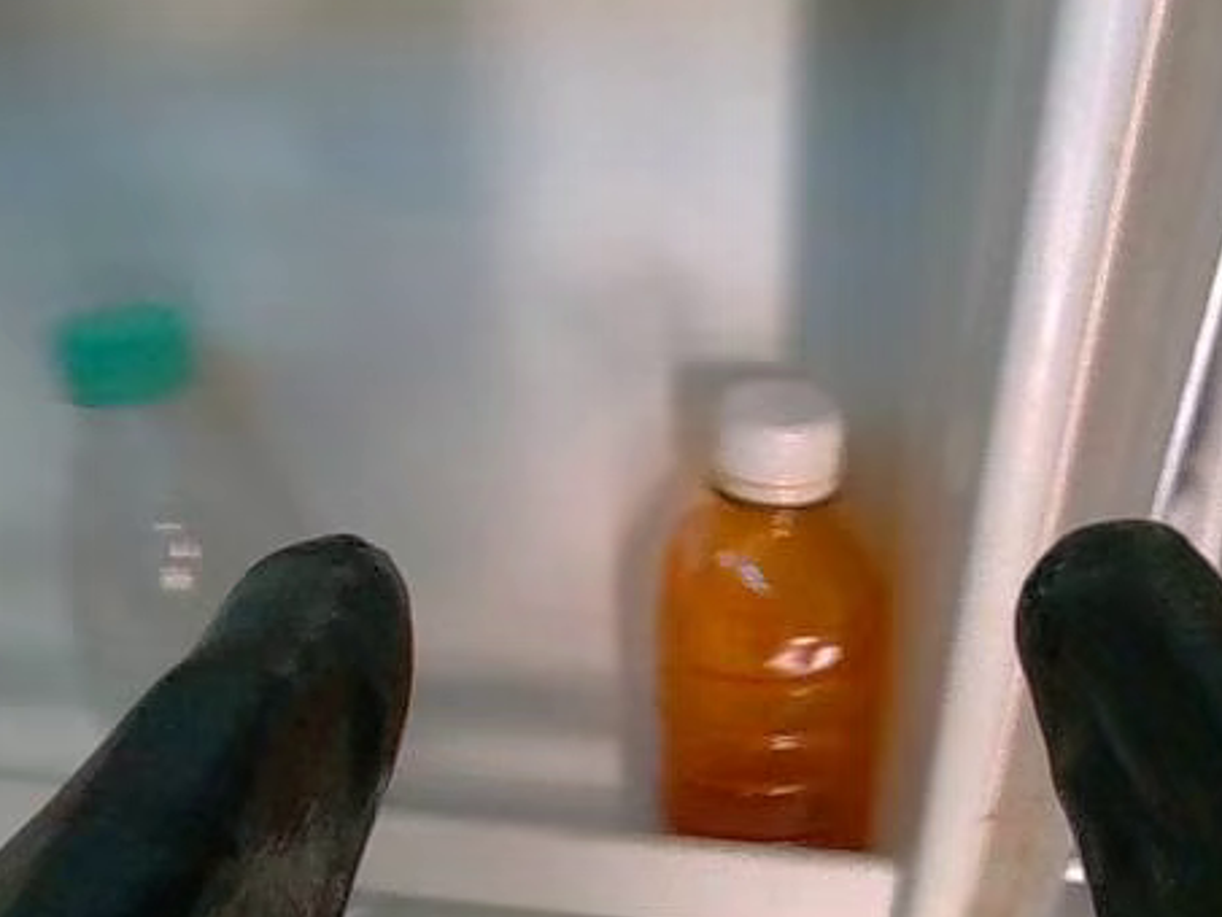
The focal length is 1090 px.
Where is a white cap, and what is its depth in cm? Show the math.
Pixel: (780, 427)
Endpoints: (718, 436), (842, 446)
Apparent size = sqrt((842 - 718)^2 + (446 - 436)^2) = 124 px
Physical size ≈ 2.7 cm
Distance = focal length * physical size / apparent size = 1090 * 2.7 / 124 = 23.7 cm
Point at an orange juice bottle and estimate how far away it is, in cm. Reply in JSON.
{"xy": [775, 602], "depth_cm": 24.3}
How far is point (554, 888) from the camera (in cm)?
23.6
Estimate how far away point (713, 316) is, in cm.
23.8
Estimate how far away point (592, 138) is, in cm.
22.4
